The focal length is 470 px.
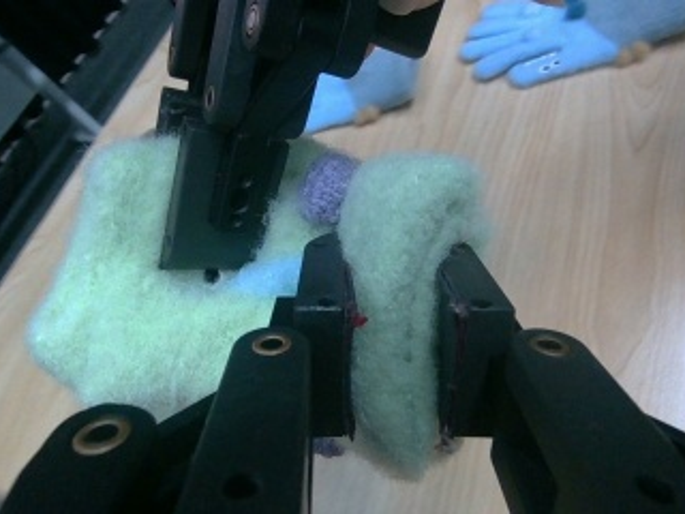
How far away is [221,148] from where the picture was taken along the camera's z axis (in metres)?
0.09

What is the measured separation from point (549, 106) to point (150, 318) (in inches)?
10.79

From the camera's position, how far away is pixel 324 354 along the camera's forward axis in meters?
0.07

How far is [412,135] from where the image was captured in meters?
0.32

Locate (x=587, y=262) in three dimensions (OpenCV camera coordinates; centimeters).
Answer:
(12.4, 0.3, 23.4)

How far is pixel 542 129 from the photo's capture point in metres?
0.28

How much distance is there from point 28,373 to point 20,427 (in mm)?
41

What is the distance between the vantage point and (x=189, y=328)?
0.10 metres

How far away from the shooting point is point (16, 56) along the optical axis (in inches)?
54.63

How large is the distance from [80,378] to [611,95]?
0.30 m

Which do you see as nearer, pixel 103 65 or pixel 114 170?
pixel 114 170

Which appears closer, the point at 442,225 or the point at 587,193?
the point at 442,225

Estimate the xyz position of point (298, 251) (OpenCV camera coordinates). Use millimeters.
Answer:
(-10, -1, 104)

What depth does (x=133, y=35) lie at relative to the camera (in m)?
2.01

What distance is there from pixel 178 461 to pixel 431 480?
179 mm

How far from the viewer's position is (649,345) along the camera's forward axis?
0.21 meters

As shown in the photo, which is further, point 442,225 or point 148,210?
point 148,210

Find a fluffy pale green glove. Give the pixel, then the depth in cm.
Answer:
(153,311), 10.4 cm
